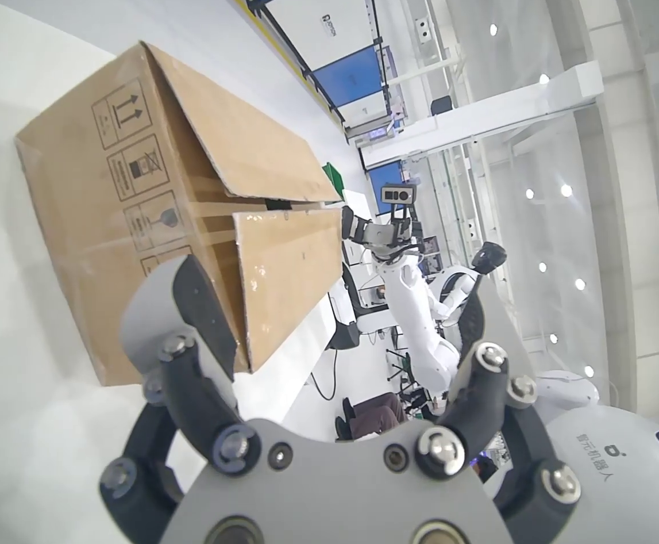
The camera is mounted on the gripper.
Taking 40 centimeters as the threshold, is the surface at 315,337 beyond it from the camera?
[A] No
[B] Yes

[B]

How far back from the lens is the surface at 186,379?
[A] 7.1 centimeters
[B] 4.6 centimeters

[A]

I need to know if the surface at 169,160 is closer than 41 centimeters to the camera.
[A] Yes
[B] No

[A]

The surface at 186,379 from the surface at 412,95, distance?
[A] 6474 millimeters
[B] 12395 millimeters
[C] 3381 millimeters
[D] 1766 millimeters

[A]

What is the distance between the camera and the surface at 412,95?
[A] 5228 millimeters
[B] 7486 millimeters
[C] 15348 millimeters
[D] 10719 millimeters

[A]

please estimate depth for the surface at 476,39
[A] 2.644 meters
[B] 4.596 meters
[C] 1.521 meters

[B]

